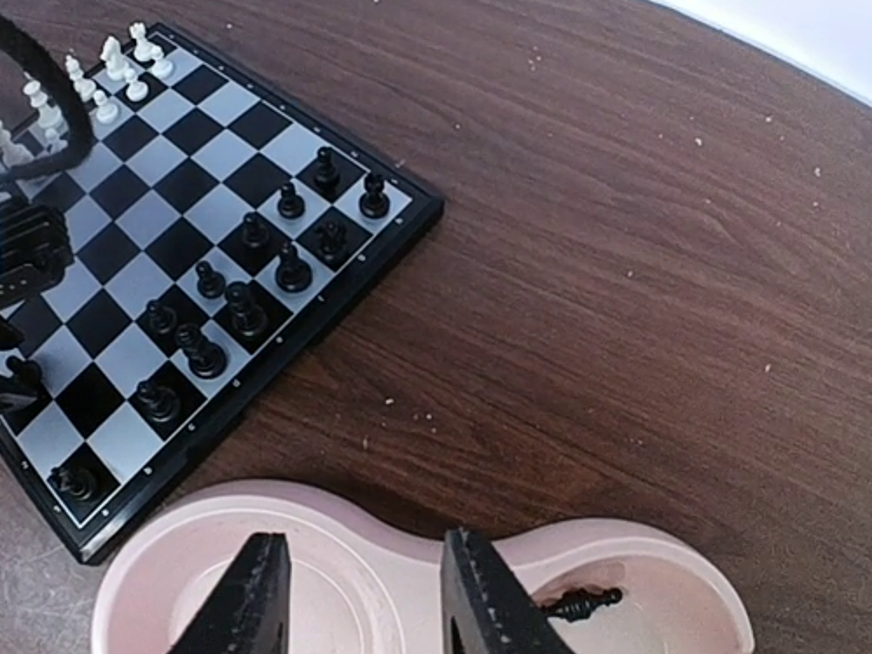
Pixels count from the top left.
The fingertips lie closer to one of the black chessman seen at (205,355) and the smooth pink two-bowl dish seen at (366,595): the smooth pink two-bowl dish.
The distance separating the black pawn seen at (373,203) from the fingertips is 0.253 m.
The left/right gap between the gripper fingers and the board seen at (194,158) measures 0.105 m left.
Along the gripper's pointing direction, the board lies ahead of the fingertips by 0.291 m.
